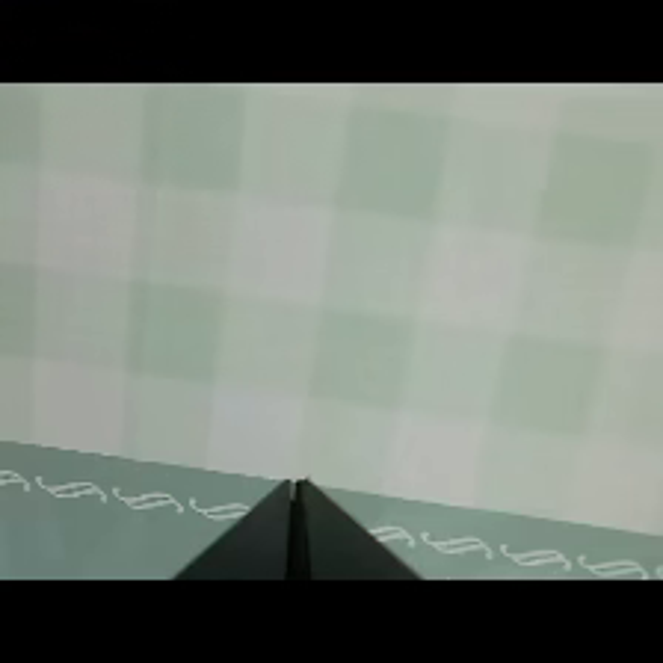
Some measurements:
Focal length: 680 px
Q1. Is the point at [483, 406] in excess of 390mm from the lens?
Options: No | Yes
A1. No

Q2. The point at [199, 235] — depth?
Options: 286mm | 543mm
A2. 286mm

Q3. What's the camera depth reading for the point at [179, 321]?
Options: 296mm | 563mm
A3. 296mm

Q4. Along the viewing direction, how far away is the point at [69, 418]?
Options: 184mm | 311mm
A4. 311mm

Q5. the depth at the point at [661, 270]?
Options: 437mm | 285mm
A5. 285mm

